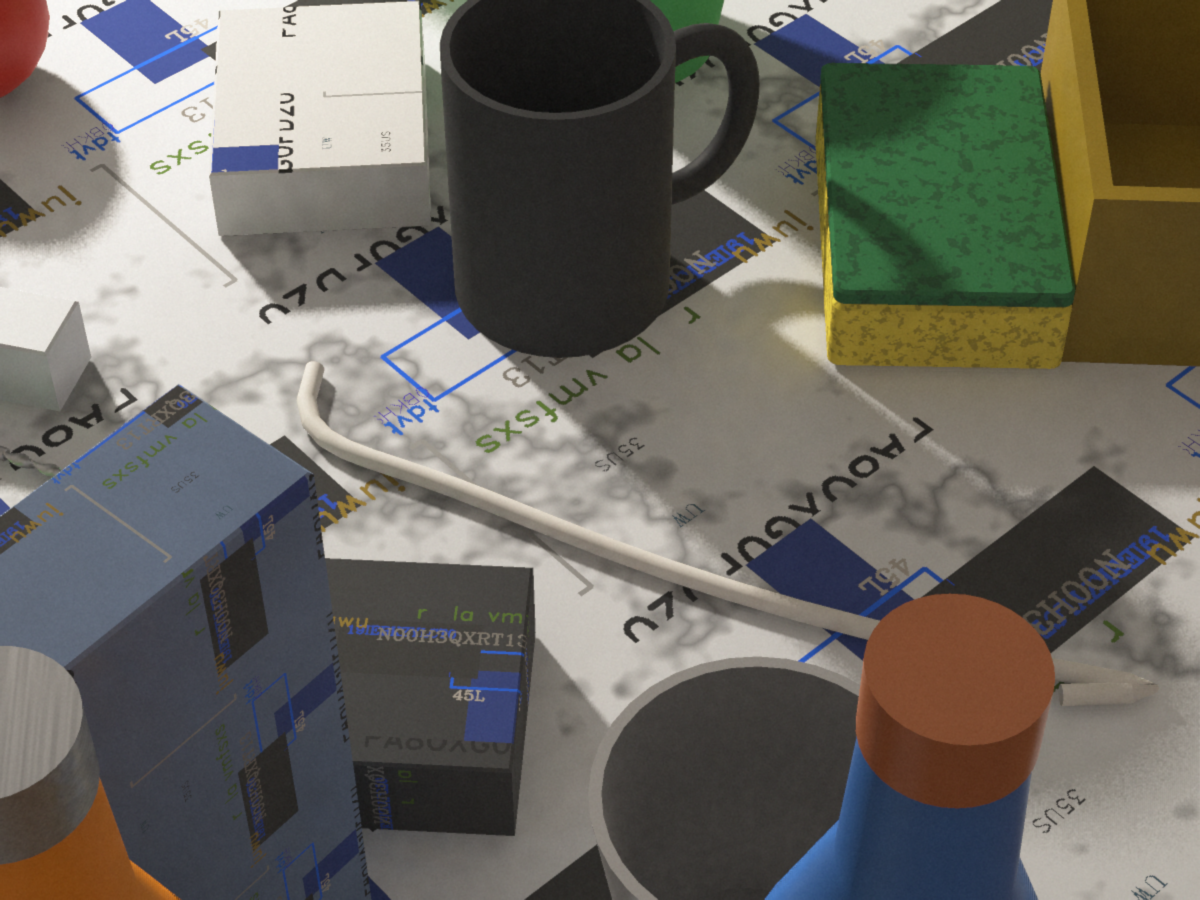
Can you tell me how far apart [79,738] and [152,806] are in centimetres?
13.7

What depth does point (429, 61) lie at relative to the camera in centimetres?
84.9

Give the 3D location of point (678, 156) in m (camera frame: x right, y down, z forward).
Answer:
(0.027, -0.101, 0.813)

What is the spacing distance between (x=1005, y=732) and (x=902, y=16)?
543 millimetres

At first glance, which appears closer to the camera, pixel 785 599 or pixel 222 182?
pixel 785 599

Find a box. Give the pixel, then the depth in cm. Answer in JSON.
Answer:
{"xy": [320, 119], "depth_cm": 78.4}

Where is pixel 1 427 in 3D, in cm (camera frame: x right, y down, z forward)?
(-18.4, -0.7, 72.6)

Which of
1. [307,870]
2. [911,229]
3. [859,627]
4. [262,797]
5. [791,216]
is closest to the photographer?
[262,797]

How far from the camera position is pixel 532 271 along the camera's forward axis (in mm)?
721

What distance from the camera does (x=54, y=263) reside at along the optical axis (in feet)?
2.55

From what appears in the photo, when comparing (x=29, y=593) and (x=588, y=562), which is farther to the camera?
(x=588, y=562)

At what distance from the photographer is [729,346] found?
2.460ft

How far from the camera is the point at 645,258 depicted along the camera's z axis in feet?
2.40

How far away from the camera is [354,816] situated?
573 mm

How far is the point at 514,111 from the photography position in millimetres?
679

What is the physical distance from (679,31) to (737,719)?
0.25 m

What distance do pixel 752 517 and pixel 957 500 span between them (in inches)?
2.43

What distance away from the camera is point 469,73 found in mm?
728
